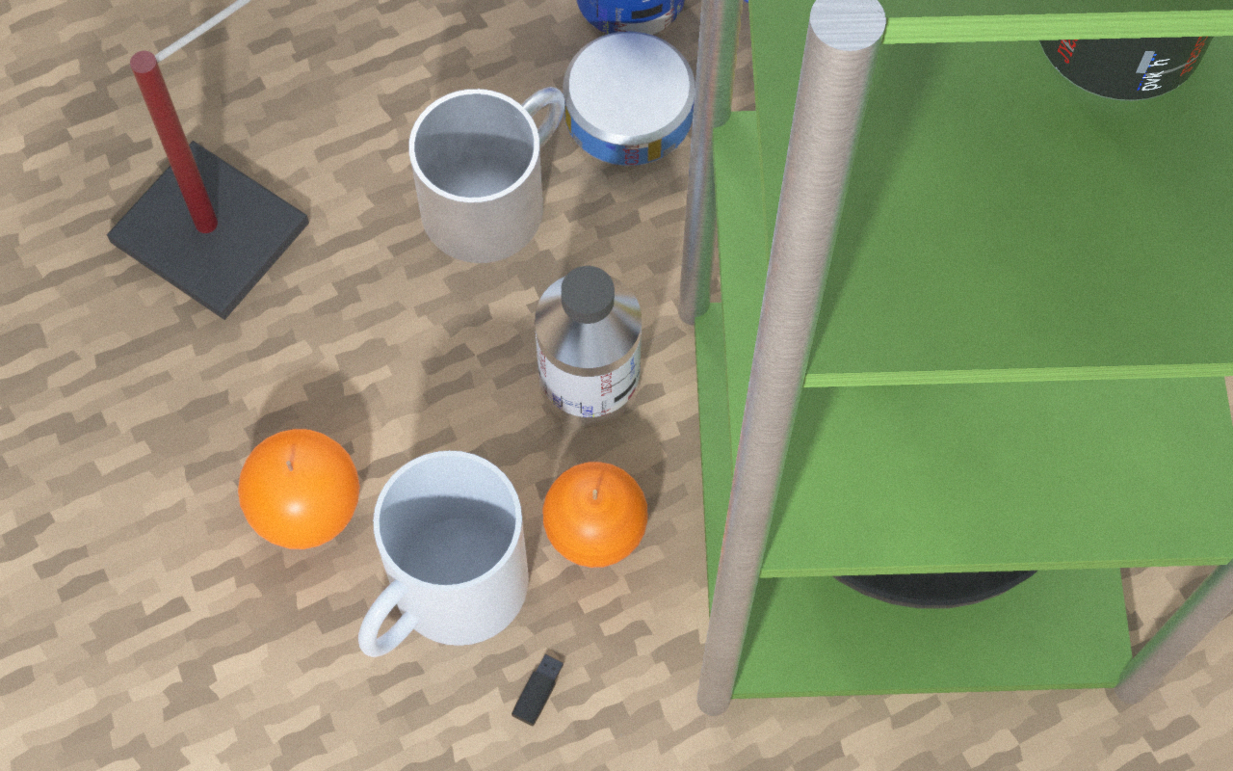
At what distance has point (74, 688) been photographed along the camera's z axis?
3.735ft

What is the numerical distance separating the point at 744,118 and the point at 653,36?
11.04 inches

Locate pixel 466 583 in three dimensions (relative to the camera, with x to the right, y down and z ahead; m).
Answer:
(-0.080, 0.106, 1.055)

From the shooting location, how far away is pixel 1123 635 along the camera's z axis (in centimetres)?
114.2

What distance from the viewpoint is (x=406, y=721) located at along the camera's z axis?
1.13 metres

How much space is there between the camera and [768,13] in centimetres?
77.4

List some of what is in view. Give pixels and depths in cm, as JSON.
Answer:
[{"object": "can", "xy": [628, 98], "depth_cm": 125.7}, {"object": "bottle", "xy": [589, 347], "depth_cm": 111.8}]

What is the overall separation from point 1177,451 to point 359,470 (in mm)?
492

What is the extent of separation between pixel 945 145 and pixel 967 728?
48.4 cm

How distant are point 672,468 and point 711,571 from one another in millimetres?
73

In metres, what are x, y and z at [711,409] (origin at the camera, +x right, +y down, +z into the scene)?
(0.058, 0.014, 1.197)

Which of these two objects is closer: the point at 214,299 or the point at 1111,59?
the point at 1111,59

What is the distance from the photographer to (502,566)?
1059 millimetres

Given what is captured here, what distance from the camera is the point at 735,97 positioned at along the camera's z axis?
1.30 meters

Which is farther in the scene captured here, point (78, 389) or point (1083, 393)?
point (78, 389)

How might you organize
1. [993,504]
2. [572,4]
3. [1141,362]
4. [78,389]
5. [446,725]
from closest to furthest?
[1141,362], [993,504], [446,725], [78,389], [572,4]

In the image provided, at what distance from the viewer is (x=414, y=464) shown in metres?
1.08

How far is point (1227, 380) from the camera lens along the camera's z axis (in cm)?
122.0
